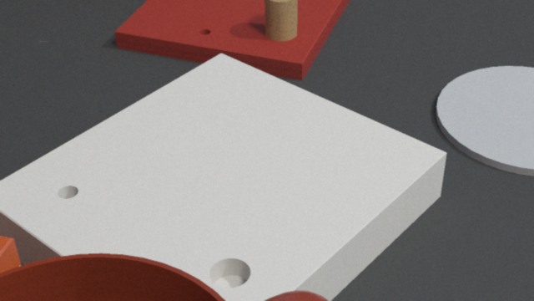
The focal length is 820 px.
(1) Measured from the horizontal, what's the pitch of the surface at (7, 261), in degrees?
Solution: 90 deg.
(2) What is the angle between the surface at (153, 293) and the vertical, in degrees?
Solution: 3 deg.
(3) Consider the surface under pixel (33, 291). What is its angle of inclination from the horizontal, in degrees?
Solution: 87 deg.
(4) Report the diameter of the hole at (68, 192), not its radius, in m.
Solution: 0.008 m.
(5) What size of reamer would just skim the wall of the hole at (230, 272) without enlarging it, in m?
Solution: 0.015 m.
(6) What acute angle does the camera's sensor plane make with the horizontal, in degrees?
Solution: 53 deg.
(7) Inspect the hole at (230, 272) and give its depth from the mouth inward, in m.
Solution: 0.009 m.
